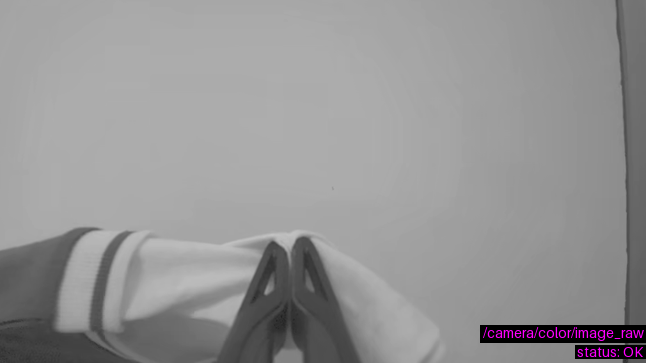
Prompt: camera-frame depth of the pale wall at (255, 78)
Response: 0.314 m

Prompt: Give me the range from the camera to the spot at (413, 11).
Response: 0.318 m

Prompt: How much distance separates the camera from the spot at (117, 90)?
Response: 0.308 m

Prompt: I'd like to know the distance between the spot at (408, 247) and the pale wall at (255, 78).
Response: 0.206 m

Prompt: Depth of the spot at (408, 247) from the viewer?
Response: 0.317 m

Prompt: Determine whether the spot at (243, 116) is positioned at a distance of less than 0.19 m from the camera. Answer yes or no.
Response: No

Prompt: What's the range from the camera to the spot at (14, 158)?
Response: 0.306 m

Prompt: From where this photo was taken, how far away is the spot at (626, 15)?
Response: 0.309 m

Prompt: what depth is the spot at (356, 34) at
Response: 0.316 m

